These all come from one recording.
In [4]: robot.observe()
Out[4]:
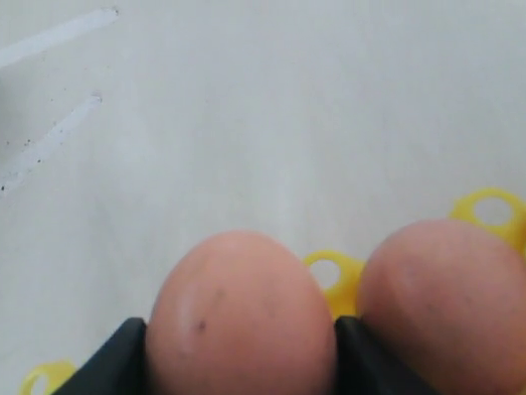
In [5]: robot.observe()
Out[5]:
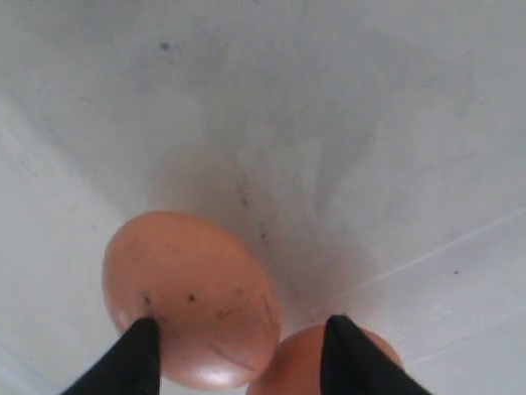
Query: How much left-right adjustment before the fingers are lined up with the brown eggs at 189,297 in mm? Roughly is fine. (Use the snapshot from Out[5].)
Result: 12mm to the left, approximately.
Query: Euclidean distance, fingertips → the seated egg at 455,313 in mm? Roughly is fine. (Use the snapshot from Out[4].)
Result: Something like 49mm.
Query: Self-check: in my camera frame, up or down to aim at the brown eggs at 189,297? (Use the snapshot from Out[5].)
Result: Direction: up.
